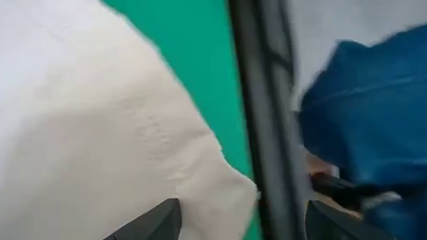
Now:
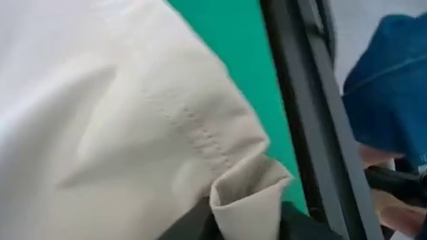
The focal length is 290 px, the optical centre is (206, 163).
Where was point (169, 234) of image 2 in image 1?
on the gripper
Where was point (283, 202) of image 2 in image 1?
on the gripper
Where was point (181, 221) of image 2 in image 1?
on the gripper
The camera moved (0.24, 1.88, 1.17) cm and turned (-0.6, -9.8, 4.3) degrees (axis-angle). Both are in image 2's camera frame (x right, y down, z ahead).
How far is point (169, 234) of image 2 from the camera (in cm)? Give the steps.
Same point in image 1: it moves with the camera, so can't triangulate
Depth ≈ 7.5 cm
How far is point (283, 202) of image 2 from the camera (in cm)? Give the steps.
Same point in image 1: it moves with the camera, so can't triangulate
Depth ≈ 10.0 cm
